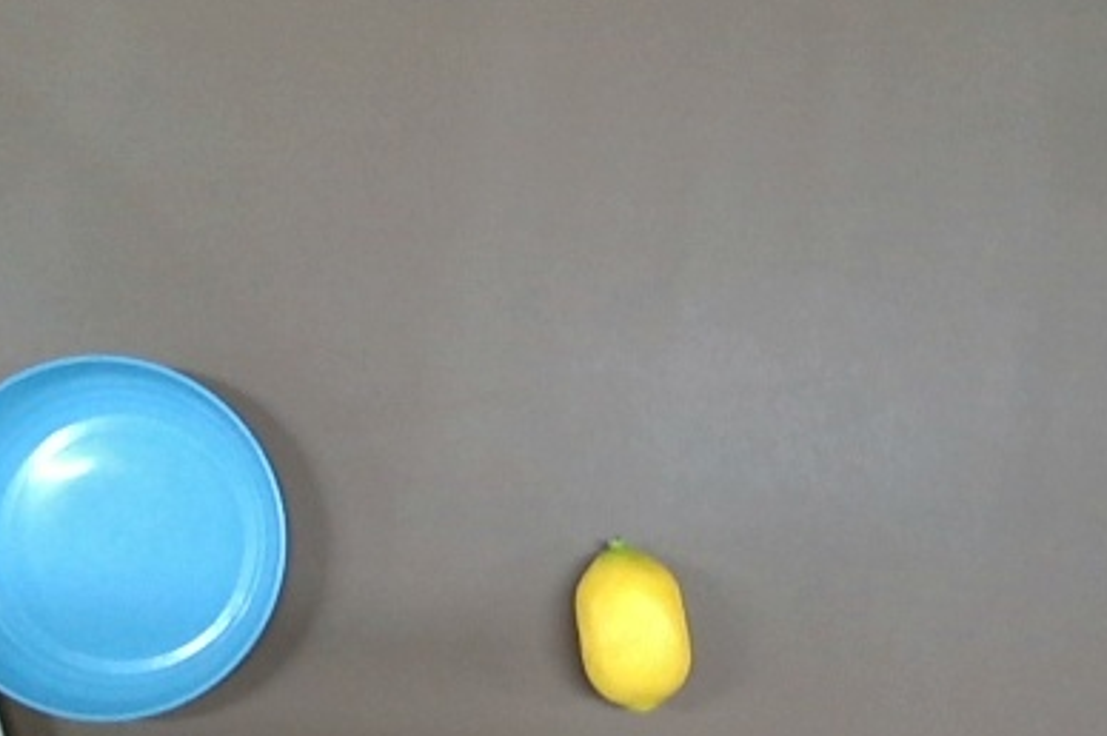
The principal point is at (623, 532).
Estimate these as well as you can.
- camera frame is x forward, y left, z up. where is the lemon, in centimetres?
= 57.1, -0.5, -5.0
